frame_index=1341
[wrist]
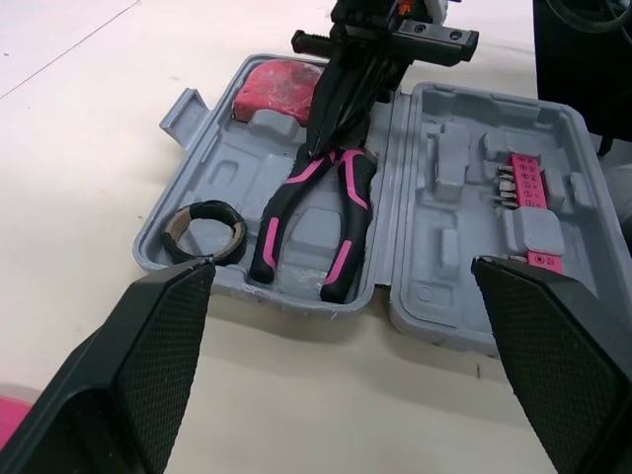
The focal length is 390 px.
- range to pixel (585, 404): 6.1 centimeters
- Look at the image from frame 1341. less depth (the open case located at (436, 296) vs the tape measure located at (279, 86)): the open case
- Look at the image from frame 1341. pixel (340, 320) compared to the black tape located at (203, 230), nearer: pixel (340, 320)
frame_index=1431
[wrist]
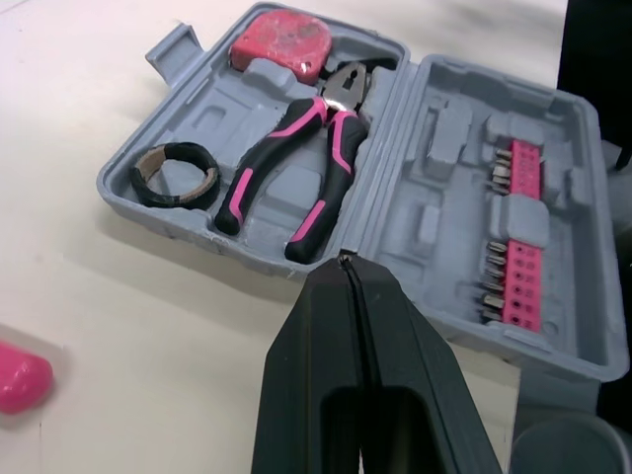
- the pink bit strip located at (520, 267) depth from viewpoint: 18.5 centimeters
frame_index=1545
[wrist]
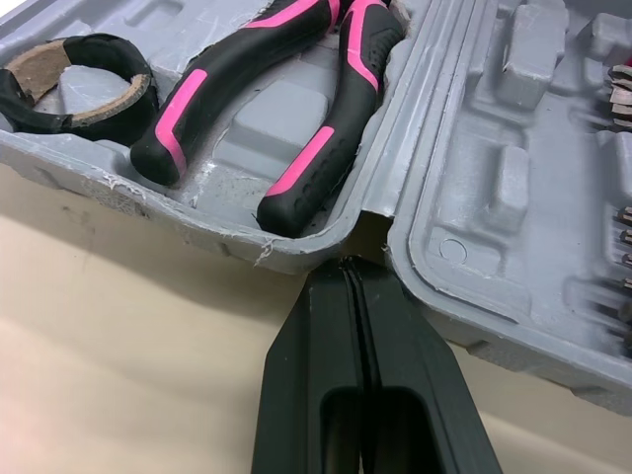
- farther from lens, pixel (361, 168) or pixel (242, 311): pixel (242, 311)
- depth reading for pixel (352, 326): 6.6 centimeters
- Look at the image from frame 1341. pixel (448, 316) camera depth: 17.9 centimeters
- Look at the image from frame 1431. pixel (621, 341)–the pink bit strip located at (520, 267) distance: 4.9 centimeters
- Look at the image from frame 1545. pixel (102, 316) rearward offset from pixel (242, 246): 3.0 centimeters
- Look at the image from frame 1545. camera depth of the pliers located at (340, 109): 10.3 centimeters
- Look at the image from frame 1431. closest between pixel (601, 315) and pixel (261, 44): pixel (601, 315)
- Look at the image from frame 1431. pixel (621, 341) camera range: 16.1 centimeters
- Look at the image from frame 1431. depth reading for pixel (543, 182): 21.8 centimeters
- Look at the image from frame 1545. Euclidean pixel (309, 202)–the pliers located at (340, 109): 3.0 centimeters
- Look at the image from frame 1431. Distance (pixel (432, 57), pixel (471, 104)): 4.2 centimeters
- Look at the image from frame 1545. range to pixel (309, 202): 9.0 centimeters
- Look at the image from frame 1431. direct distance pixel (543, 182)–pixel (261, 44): 19.2 centimeters
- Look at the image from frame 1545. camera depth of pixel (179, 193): 9.7 centimeters
